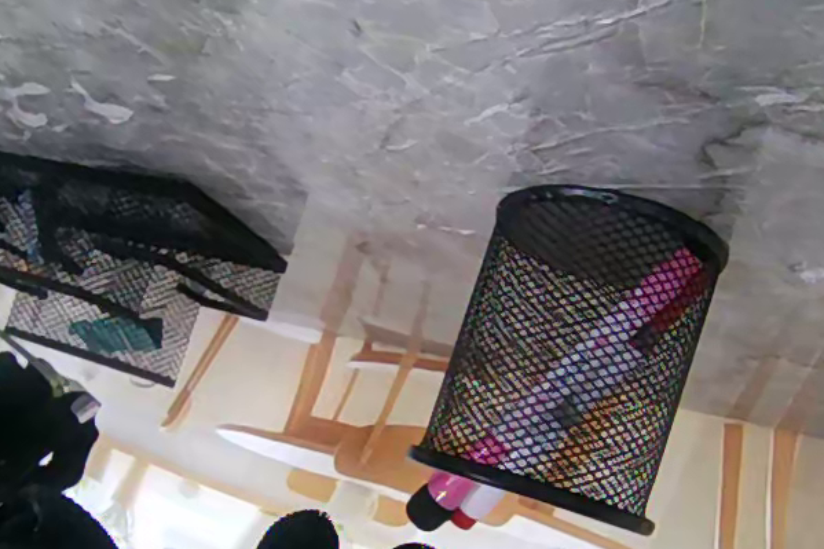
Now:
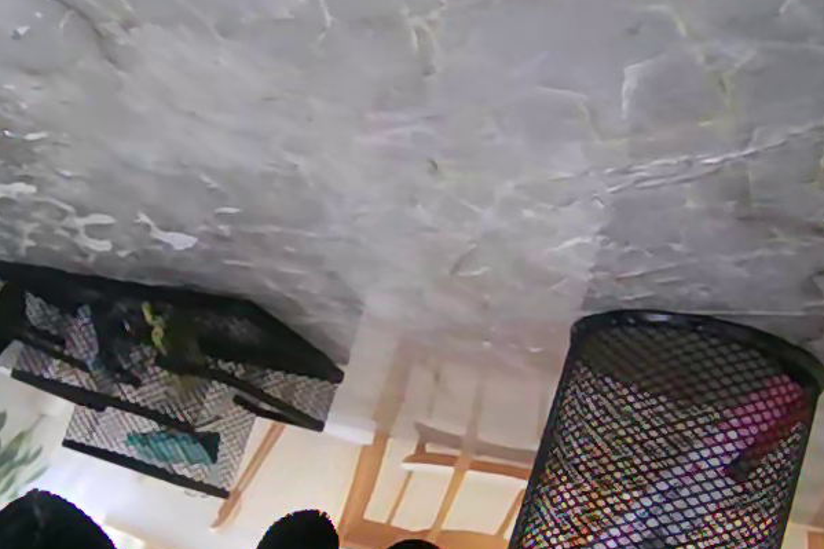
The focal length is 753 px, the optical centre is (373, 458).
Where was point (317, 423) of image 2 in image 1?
[260, 312]
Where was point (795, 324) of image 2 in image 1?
[695, 197]
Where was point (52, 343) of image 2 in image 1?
out of view
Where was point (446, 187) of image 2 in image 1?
[369, 51]
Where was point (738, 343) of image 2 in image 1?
[645, 217]
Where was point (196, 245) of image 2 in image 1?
[131, 118]
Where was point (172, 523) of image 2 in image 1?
[123, 422]
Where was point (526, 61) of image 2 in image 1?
out of view
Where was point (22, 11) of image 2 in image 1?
out of view
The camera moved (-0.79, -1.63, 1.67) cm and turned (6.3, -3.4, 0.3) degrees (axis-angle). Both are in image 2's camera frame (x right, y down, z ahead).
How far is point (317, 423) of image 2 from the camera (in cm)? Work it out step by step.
In image 1: (260, 312)
Lens distortion: small
Corrected for the turn = (260, 312) rotated by (-6.3, 3.4, -0.3) degrees = (306, 398)
Parallax in y = 398 − 423 = -25 px
Pixels from centre = 398 − 458 = -60 px
Depth = (focal length × move down − pixels from centre × move ahead) ÷ parallax = (753 × (-1.63) − (-60) × 1.67) ÷ (-25) = (-1227.39 − (-100.2)) ÷ (-25) = -1127.19 ÷ (-25) = 45.1 cm
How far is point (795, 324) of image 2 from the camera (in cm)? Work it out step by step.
In image 1: (695, 197)
Lens distortion: small
Corrected for the turn = (695, 197) rotated by (-6.3, 3.4, -0.3) degrees = (737, 279)
Parallax in x = 737 − 795 = -58 px
Pixels from centre = 737 − 373 = 364 px
Depth = (focal length × move right − pixels from centre × move ahead) ÷ parallax = (753 × (-0.79) − 364 × 1.67) ÷ (-58) = (-594.87 − 607.88) ÷ (-58) = -1202.75 ÷ (-58) = 20.7 cm
